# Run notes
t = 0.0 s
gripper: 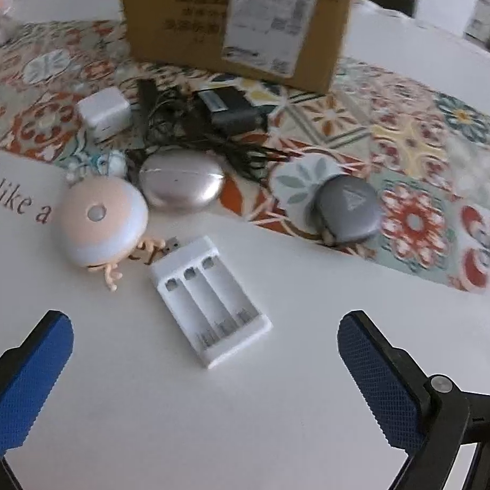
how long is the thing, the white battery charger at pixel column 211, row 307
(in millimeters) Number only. 76
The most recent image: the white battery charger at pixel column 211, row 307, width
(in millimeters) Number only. 48
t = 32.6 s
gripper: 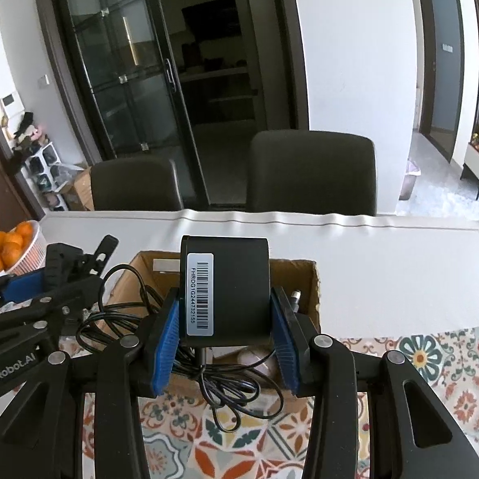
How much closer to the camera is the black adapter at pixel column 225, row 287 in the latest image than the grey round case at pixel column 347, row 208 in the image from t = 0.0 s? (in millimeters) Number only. 100
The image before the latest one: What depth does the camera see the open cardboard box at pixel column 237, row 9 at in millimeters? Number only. 261
